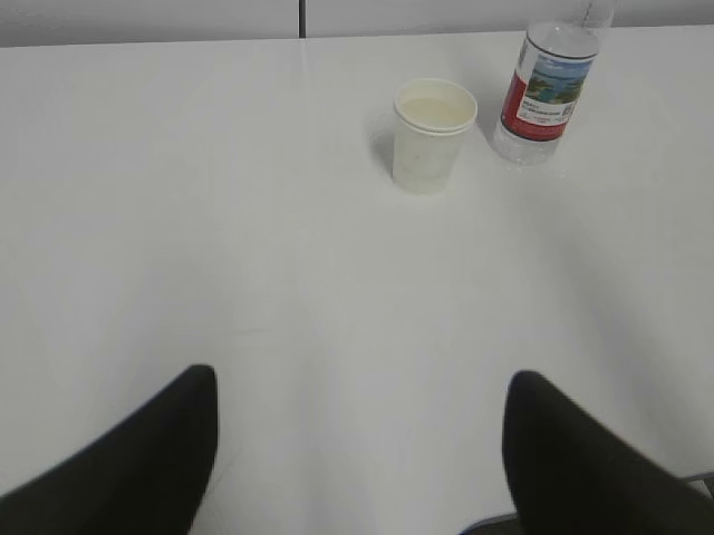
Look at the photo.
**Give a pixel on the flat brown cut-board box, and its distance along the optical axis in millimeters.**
No flat brown cut-board box visible.

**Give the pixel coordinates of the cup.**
430,135

